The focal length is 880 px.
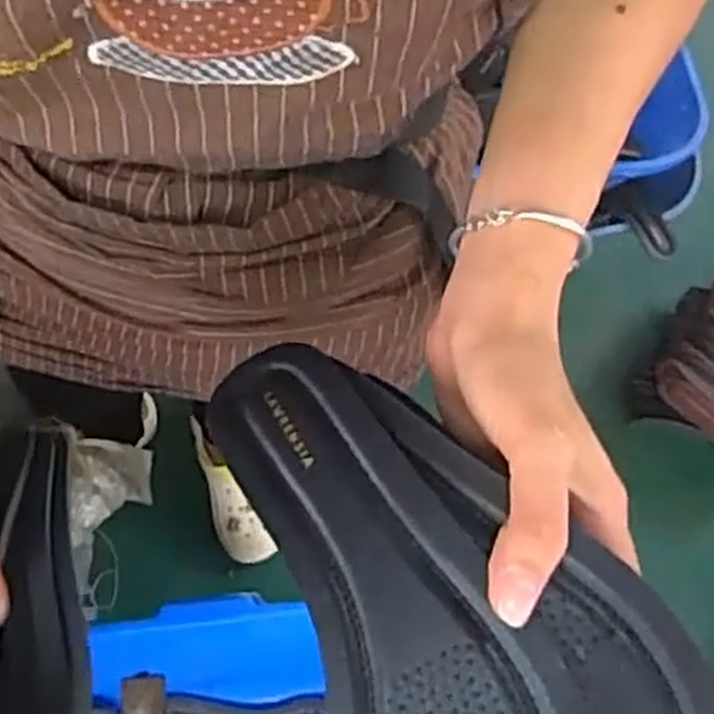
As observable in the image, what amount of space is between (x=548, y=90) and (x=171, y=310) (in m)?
0.223

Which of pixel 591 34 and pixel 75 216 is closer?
pixel 591 34

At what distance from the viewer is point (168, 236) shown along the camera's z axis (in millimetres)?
400

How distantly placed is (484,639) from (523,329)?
0.104 metres

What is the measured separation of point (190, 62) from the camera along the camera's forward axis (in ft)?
0.918

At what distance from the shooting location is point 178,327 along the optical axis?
18.80 inches

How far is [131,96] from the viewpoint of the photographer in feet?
1.196

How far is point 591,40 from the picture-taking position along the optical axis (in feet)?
1.092

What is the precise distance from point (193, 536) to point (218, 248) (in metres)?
0.947

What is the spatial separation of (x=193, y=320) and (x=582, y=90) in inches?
9.20

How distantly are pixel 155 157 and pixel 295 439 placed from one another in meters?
0.163

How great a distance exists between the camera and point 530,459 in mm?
285

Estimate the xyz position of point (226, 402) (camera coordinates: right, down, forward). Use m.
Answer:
(-0.050, 0.017, 0.327)

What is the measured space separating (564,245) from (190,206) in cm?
17.1

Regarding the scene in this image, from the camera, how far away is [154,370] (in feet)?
1.870

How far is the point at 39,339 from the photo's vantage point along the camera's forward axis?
57.0 cm

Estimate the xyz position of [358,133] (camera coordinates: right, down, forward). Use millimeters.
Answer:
(-1, -88, 345)

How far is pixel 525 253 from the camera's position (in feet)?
1.074

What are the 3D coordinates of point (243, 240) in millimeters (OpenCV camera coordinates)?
(-53, -54, 400)
